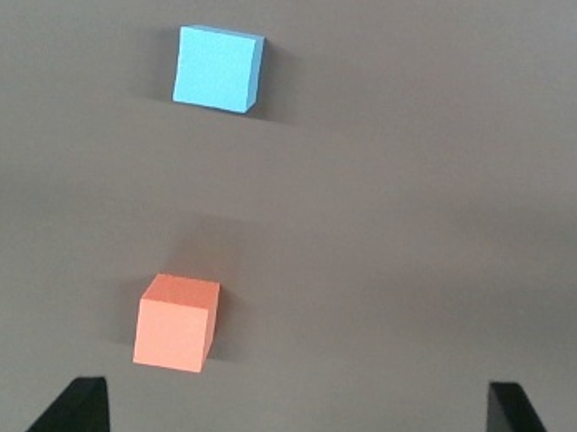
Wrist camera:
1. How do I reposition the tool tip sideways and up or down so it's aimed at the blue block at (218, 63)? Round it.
0.09 m to the left, 0.10 m up.
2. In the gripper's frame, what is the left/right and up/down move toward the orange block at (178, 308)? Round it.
0.13 m to the left, 0.11 m down.
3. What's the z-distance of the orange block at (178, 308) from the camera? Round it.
~0.56 m.
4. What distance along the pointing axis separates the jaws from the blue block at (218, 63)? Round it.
~0.35 m.
